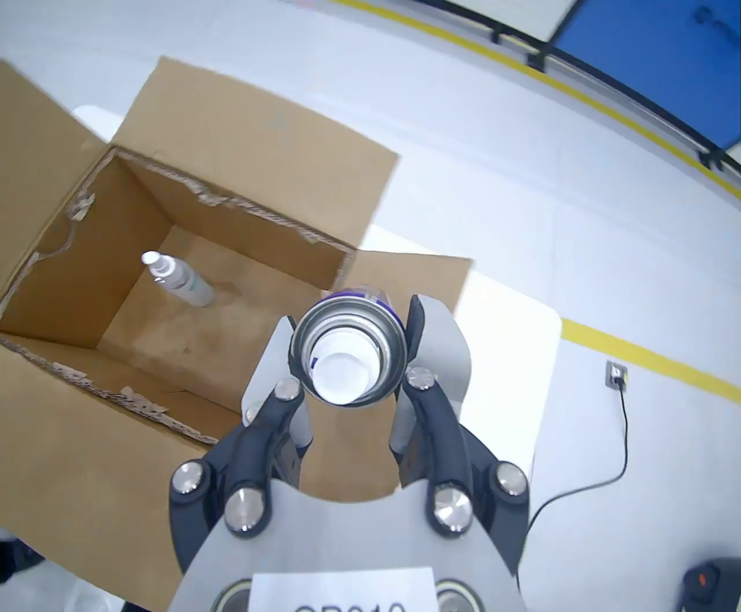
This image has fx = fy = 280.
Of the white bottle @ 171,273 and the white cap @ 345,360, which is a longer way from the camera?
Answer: The white bottle
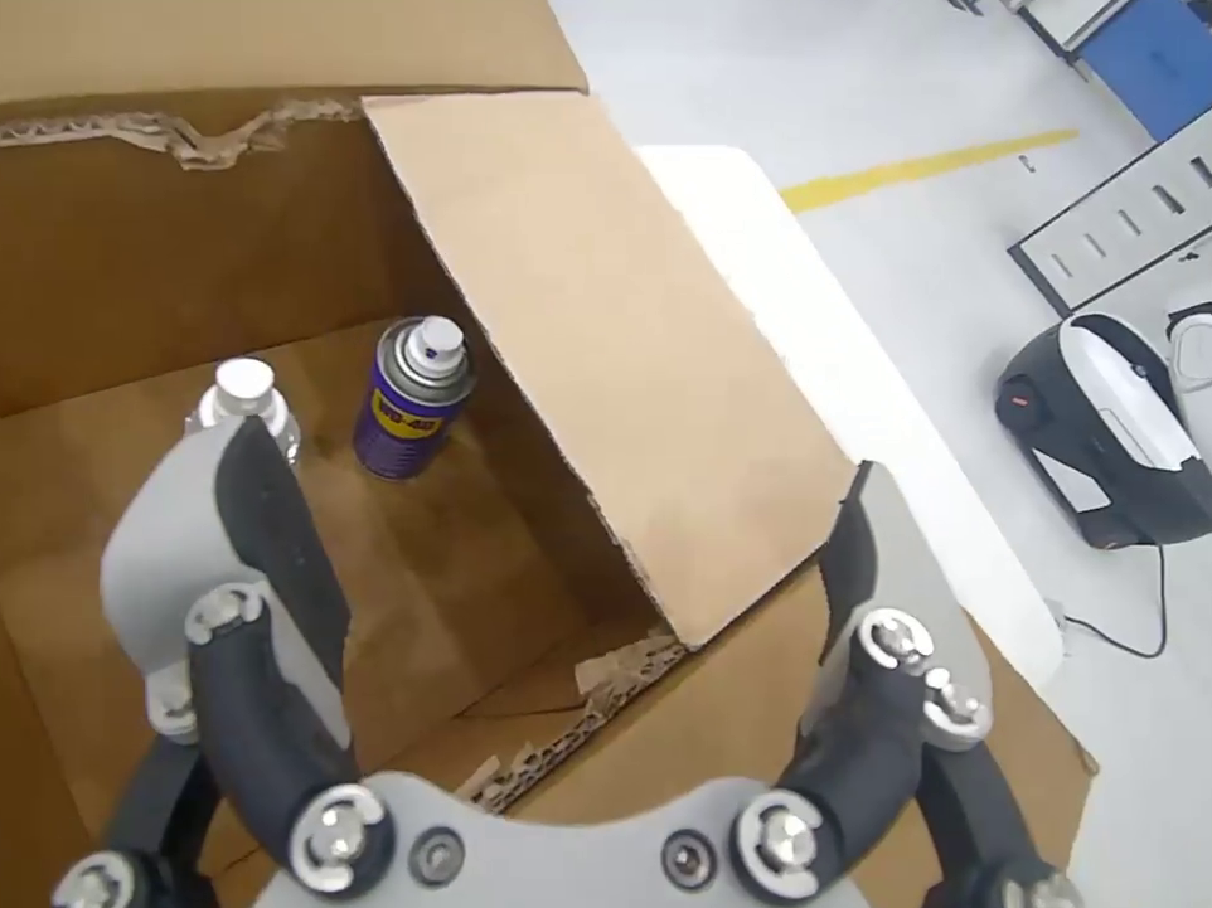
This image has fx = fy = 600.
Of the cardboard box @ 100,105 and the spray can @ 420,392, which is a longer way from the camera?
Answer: The spray can
